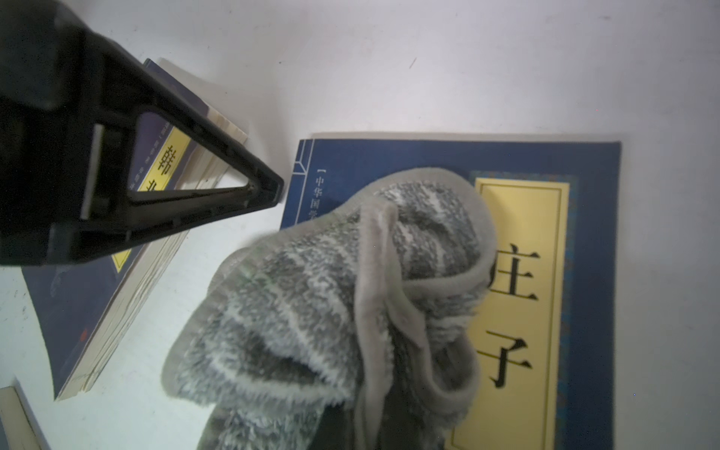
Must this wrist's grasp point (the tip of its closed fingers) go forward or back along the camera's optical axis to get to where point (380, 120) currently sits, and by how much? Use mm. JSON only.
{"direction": "forward", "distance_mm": 26}

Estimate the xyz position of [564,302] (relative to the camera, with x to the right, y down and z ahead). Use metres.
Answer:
(0.072, 0.025, 0.087)

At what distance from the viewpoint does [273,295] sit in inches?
3.03

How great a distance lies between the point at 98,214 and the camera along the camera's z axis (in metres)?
0.087

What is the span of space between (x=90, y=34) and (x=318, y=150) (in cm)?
8.3

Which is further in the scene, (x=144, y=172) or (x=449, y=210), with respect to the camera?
(x=144, y=172)

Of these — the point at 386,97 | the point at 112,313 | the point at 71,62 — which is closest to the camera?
the point at 71,62

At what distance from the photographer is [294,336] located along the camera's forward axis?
7.2cm

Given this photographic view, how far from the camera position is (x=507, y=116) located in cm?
10.3

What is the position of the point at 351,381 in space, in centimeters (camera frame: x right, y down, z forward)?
(-0.2, 4.0, 6.9)

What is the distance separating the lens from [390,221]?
0.087 m

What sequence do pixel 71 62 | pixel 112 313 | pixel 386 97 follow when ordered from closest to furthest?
1. pixel 71 62
2. pixel 386 97
3. pixel 112 313

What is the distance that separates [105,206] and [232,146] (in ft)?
0.159

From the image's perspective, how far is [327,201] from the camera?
122 mm

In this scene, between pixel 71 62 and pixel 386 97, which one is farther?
pixel 386 97

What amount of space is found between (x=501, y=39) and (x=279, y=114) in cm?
11.2

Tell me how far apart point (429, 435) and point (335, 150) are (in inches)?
4.37

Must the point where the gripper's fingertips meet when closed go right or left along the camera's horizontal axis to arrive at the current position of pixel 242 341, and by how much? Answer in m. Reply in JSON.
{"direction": "left", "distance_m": 0.035}

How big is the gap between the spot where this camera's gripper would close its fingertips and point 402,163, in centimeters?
8.0

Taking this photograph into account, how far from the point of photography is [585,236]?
0.088 m

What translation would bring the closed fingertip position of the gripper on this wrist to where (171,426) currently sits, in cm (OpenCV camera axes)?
(-9.9, 4.9, 3.7)

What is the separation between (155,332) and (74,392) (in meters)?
0.070

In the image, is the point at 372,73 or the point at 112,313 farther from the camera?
the point at 112,313

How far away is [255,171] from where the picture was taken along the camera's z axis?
0.405 ft

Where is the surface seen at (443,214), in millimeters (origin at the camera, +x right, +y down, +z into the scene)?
(32, -3, 93)

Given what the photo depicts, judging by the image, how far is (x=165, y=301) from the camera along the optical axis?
0.147 meters

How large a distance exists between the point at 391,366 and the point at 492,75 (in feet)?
0.374
